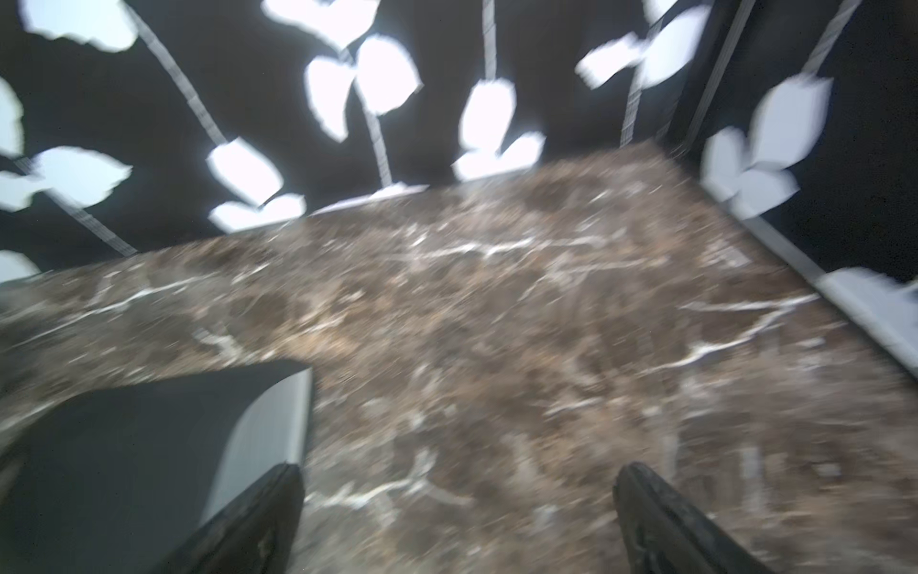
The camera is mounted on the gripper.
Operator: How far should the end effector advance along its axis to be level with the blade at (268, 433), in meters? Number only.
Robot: 0.130
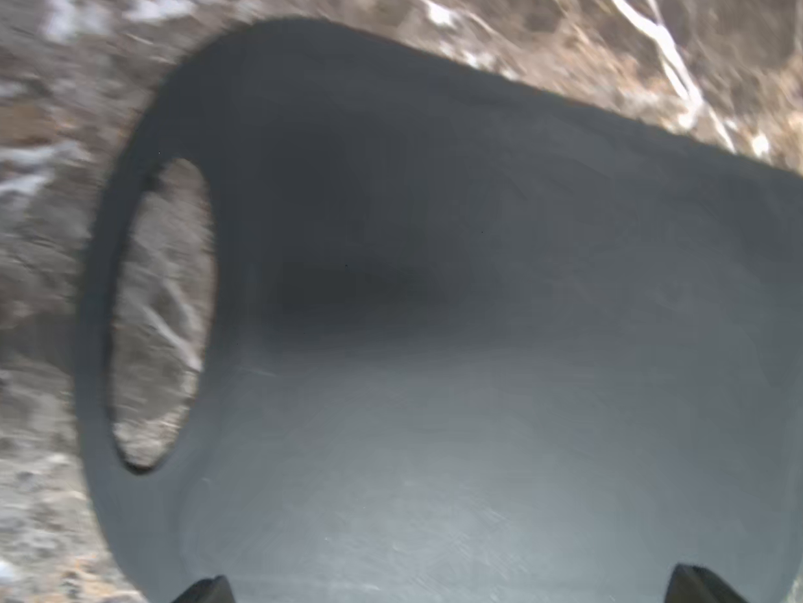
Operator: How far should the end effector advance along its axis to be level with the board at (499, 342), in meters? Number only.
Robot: 0.096
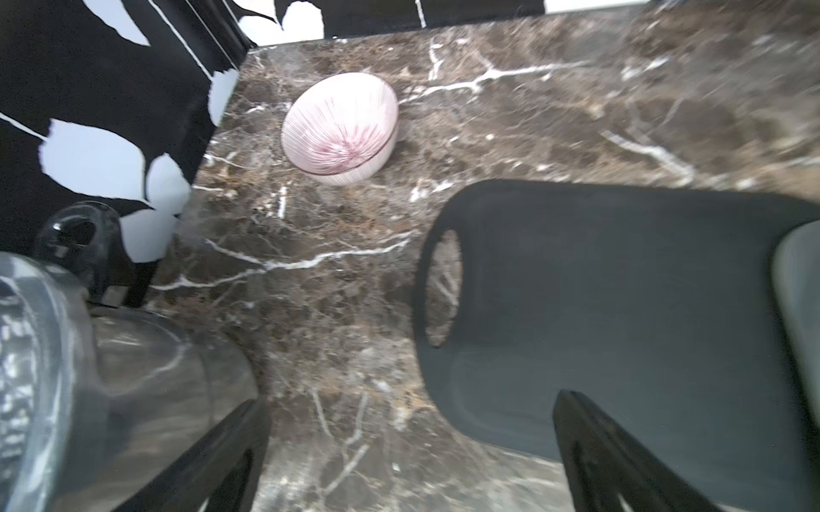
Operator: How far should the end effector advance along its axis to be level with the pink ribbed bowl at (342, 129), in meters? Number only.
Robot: 0.275
